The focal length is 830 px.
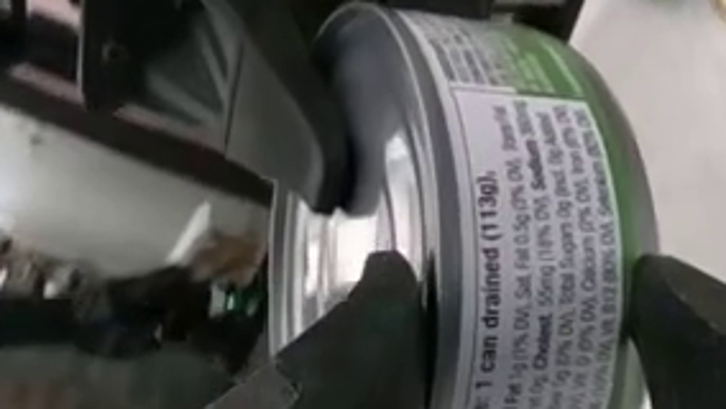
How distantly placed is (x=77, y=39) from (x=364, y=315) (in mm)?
115

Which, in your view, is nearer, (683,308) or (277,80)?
(683,308)

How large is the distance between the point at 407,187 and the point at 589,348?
31 millimetres

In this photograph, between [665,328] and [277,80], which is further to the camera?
[277,80]

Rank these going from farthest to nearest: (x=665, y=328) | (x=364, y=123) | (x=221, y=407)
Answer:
(x=364, y=123) > (x=665, y=328) > (x=221, y=407)

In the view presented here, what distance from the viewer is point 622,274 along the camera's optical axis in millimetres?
103

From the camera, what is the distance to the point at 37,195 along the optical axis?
11.555 ft

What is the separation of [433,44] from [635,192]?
0.034 meters

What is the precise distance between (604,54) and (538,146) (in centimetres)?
35.1

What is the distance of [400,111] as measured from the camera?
0.114m

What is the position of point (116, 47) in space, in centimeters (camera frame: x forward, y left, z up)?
(17.9, 5.1, 3.3)

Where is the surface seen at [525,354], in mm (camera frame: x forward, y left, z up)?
(100, -20, -18)

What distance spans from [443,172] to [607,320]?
2.8 cm

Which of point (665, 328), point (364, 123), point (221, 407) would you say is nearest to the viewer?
point (221, 407)

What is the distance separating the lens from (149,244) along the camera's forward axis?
11.927 ft

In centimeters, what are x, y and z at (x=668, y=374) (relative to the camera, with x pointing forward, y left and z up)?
(9.4, -3.5, -2.0)

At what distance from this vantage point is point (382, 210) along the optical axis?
0.403 feet

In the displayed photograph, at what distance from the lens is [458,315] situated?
0.097 meters

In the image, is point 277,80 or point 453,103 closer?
point 453,103

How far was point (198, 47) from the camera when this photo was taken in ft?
0.549

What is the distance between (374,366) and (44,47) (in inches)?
5.72

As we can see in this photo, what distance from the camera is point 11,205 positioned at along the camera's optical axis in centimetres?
350.3

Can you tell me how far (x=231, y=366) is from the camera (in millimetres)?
860
